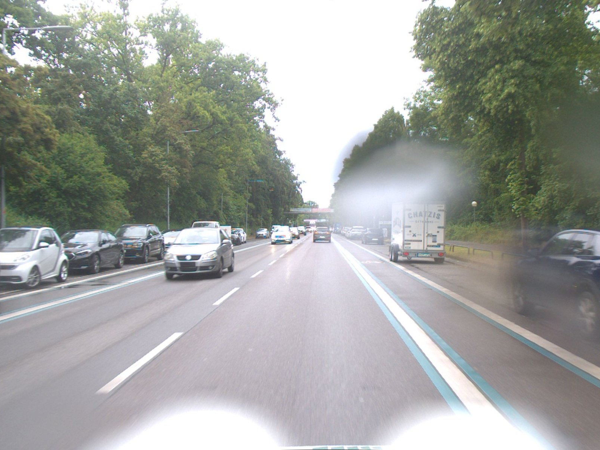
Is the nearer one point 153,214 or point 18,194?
point 18,194

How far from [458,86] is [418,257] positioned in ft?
24.0

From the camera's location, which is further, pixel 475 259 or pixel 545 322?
pixel 475 259

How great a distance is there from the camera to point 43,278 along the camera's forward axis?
16.6 metres

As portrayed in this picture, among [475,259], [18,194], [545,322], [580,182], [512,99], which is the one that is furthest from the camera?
[580,182]

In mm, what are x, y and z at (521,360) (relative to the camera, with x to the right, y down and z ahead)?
(2580, 1498, 6936)

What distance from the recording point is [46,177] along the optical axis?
27.7m

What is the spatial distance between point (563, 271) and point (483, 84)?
12248 mm

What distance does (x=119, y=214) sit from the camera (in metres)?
35.9

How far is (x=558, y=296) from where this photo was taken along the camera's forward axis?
920 cm

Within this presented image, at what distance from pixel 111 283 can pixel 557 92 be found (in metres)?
15.2

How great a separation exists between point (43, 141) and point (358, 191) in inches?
2382

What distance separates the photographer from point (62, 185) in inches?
1079

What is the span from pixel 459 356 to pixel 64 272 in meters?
14.0

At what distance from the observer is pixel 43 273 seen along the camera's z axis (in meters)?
16.5

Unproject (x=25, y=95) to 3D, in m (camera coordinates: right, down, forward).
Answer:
(-9.42, -4.26, 21.24)

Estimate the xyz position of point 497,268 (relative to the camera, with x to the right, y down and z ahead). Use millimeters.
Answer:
(6923, 1456, 20894)

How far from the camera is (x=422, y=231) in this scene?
83.0 ft

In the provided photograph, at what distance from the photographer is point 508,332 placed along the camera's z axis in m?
8.72

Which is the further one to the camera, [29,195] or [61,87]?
[61,87]

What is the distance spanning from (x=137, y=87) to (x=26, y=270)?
28.6 m

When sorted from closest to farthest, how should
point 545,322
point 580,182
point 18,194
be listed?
1. point 545,322
2. point 18,194
3. point 580,182

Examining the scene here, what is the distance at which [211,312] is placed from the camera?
34.2 feet
